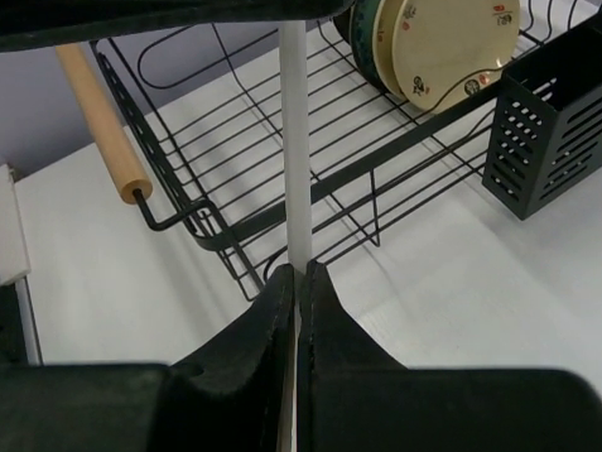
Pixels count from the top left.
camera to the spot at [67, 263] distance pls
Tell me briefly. 50.9 centimeters.
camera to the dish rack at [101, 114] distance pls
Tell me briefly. 30.5 centimeters.
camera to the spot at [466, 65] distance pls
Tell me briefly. 50.0 centimeters.
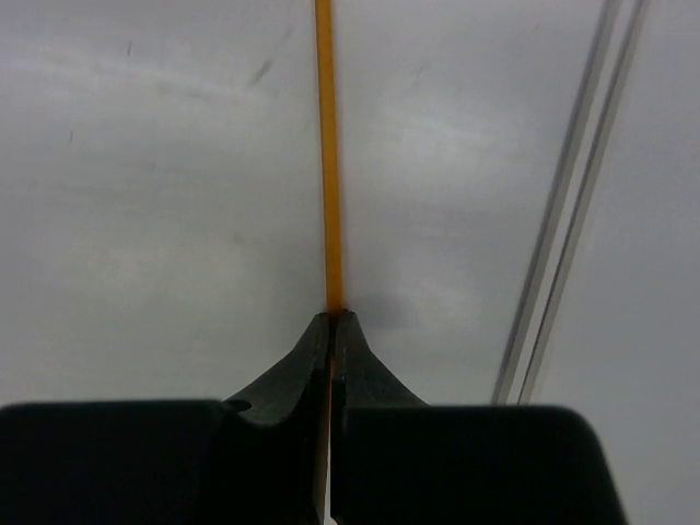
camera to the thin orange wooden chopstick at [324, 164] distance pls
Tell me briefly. 12.9 centimeters.
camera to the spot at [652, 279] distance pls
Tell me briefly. 14.8 centimeters.
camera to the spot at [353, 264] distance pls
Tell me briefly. 14.2 centimeters.
